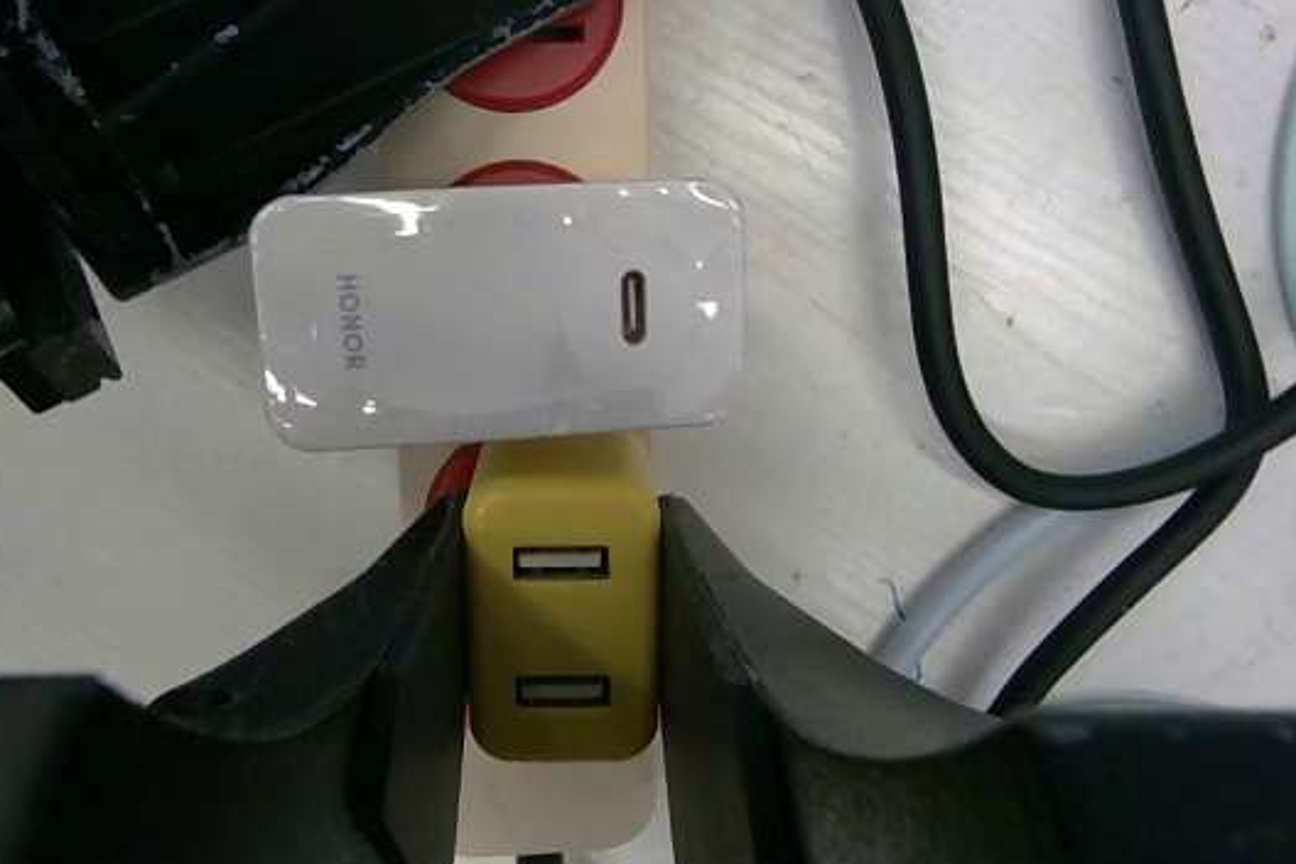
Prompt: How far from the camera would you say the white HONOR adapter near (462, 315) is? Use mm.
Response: That's 110 millimetres.

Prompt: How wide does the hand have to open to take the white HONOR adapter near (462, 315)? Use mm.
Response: Somewhere near 29 millimetres.

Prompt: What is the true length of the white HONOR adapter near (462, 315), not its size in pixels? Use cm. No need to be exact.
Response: Probably 6 centimetres.

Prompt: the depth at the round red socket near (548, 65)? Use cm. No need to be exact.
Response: 15 centimetres or so.

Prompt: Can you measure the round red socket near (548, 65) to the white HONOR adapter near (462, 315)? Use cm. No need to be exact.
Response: It comes to 6 centimetres.

